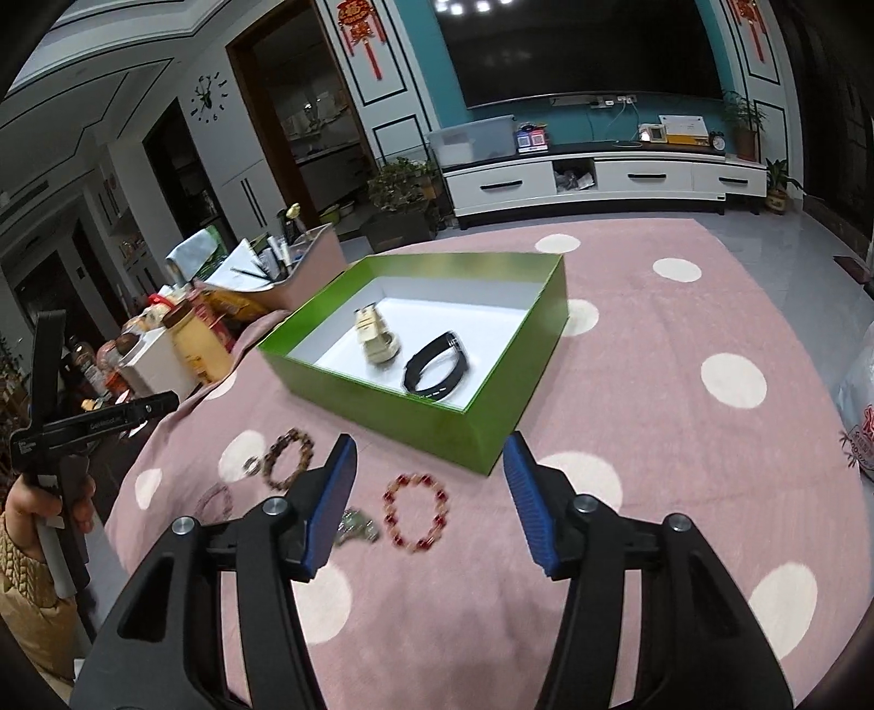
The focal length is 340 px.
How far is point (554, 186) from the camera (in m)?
1.573
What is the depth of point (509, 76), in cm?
139.7
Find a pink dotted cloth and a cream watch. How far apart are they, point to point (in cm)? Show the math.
Pink dotted cloth: at (683, 437), depth: about 19.3 cm
Cream watch: at (377, 342), depth: about 33.3 cm
Offset across the image: about 25.2 cm
Depth offset = 33.3 - 19.3 = 14.0 cm
Total distance = sqrt(offset across the image^2 + depth offset^2) = sqrt(25.2^2 + 14.0^2) = 28.8 cm
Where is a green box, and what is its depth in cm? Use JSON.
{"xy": [415, 407], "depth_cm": 21.2}
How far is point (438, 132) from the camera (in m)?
1.551
